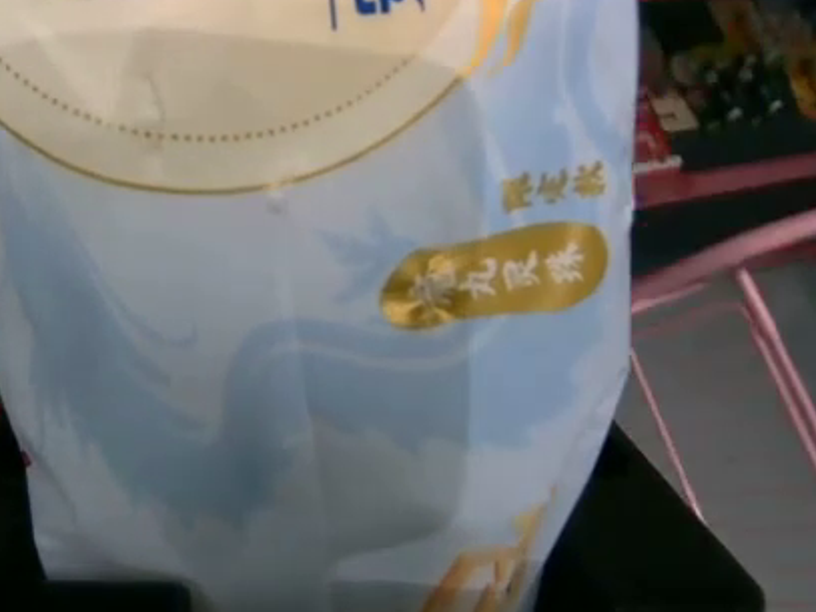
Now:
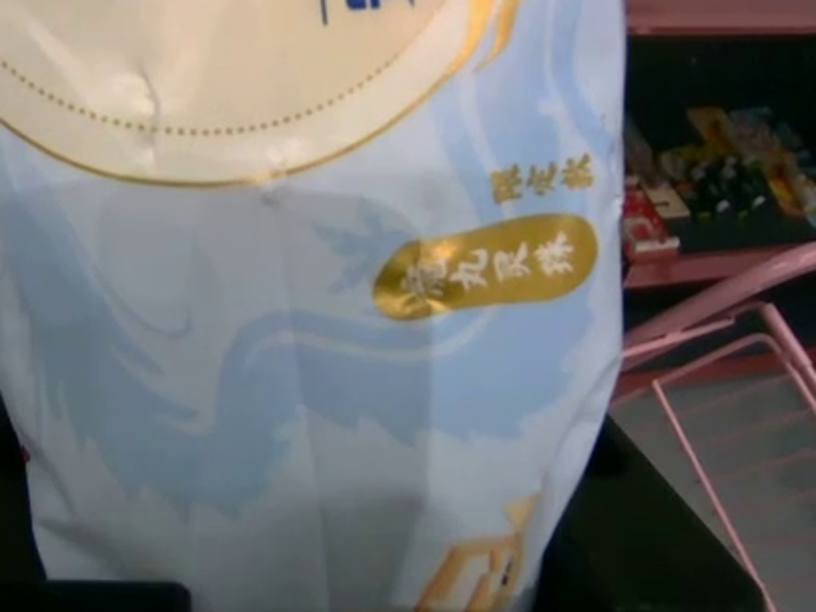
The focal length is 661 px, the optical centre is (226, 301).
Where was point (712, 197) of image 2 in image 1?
[724, 105]
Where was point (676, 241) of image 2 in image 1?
[678, 160]
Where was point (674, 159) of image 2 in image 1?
[687, 63]
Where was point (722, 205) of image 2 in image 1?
[734, 113]
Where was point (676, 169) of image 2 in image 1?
[688, 74]
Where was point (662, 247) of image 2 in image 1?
[663, 167]
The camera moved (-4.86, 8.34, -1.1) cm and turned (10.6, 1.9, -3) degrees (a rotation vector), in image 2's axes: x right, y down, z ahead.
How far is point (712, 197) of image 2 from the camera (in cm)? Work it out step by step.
Same point in image 1: (724, 105)
Lens distortion: small
With the camera's turn undone = (724, 105) rotated by (-10.6, -1.9, 3) degrees = (681, 259)
Disparity in y = 259 − 197 = 62 px
Pixels from centre = 259 − 301 = -42 px
Depth = (focal length × move down − pixels from centre × move ahead) ÷ disparity = (661 × 8.34 − (-42) × (-1.1)) ÷ 62 = (5512.74 − 46.2) ÷ 62 = 5466.54 ÷ 62 = 88.2 cm
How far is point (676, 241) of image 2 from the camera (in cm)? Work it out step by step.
Same point in image 1: (678, 160)
Lens distortion: small
With the camera's turn undone = (678, 160) rotated by (-10.6, -1.9, 3) degrees = (642, 308)
Disparity in y = 308 − 241 = 67 px
Pixels from centre = 308 − 301 = 7 px
Depth = (focal length × move down − pixels from centre × move ahead) ÷ disparity = (661 × 8.34 − 7 × (-1.1)) ÷ 67 = (5512.74 − (-7.7)) ÷ 67 = 5520.44 ÷ 67 = 82.4 cm
